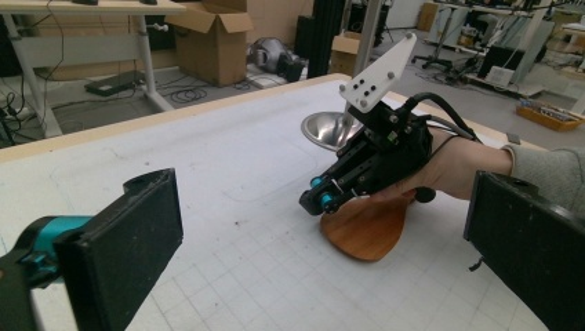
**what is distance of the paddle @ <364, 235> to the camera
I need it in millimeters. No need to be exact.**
Approximately 306 millimeters

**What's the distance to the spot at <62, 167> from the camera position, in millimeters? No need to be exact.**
Approximately 354 millimeters

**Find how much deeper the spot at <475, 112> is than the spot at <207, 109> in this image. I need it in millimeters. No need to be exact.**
Approximately 2116 millimeters

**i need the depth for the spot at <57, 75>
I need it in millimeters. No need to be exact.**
Approximately 2121 millimeters

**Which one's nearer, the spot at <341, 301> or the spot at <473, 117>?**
The spot at <341, 301>

